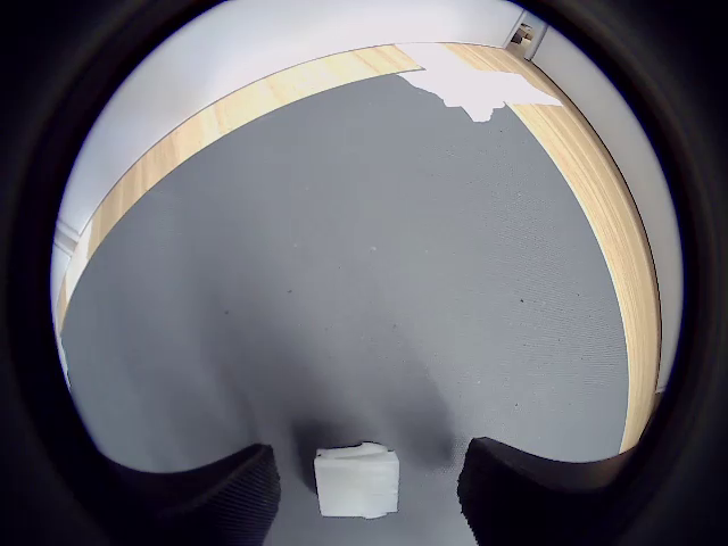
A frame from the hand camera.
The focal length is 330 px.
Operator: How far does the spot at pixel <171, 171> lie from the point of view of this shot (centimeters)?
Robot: About 10.1 centimeters from the camera.
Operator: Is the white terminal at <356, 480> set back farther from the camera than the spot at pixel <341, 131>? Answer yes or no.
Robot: No
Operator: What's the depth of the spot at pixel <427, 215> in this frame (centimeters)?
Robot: Its depth is about 10.2 centimeters.
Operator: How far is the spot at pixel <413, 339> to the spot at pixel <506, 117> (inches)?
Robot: My estimate is 4.4 inches.
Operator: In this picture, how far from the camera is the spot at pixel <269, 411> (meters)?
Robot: I'd estimate 0.086 meters.
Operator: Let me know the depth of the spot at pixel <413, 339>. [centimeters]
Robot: About 9.4 centimeters.
